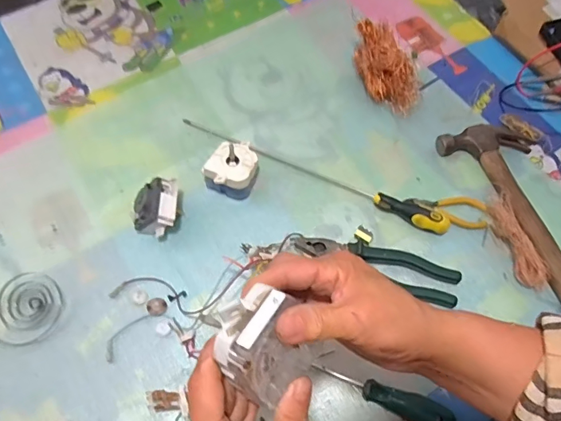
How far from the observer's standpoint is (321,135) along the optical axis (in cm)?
63.0

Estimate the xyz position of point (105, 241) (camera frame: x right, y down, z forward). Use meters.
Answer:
(-0.215, 0.038, 0.574)

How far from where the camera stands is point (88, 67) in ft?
2.296

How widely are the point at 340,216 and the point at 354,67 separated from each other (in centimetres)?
24.6

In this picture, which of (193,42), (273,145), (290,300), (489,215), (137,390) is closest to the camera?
(290,300)

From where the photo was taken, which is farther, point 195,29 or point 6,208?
point 195,29

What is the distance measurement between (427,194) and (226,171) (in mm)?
263

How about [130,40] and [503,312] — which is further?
[130,40]

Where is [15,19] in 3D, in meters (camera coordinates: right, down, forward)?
(-0.415, -0.300, 0.742)

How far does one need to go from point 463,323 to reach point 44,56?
2.327 ft

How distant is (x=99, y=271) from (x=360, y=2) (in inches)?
22.98

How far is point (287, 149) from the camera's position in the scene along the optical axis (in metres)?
0.621

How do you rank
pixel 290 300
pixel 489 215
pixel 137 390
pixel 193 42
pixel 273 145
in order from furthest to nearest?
pixel 193 42
pixel 273 145
pixel 489 215
pixel 137 390
pixel 290 300

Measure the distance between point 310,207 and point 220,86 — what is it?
24.3cm

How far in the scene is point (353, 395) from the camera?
475mm

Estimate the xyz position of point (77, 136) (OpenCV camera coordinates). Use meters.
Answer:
(-0.281, -0.103, 0.648)

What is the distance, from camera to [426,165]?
0.605m

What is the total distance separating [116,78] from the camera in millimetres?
687

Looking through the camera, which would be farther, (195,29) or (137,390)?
(195,29)

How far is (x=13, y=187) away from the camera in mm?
614

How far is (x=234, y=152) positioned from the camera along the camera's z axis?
58.1 cm

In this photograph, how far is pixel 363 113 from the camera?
0.649m

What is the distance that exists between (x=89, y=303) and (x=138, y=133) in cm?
24.1
